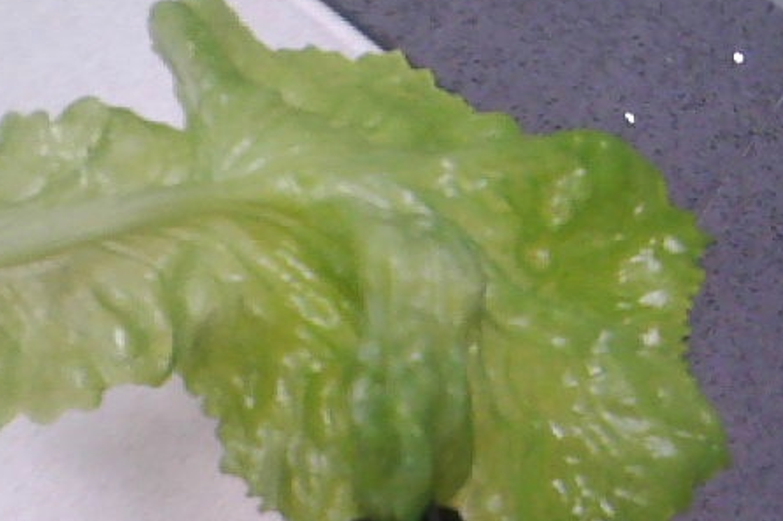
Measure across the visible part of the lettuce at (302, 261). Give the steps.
True size ≈ 8.9 cm
Edge pixels: (233, 471), (370, 55)
Size in the image = sqrt((370 - 233)^2 + (471 - 55)^2) = 438 px
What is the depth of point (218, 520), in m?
0.234
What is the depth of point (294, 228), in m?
0.143
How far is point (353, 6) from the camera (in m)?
0.345
